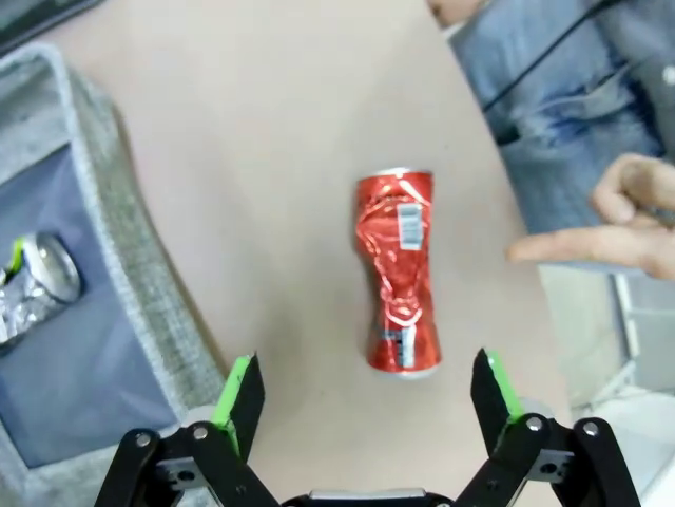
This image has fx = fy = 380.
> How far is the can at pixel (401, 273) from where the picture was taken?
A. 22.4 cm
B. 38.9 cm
A
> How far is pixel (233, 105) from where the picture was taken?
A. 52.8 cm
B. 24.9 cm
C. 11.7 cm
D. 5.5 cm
B
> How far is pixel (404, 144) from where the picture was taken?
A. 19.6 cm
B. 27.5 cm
B
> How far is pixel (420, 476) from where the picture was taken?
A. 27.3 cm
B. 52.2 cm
A
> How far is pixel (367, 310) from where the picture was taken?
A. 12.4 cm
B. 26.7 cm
B
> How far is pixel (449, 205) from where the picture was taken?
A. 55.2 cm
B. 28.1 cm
B
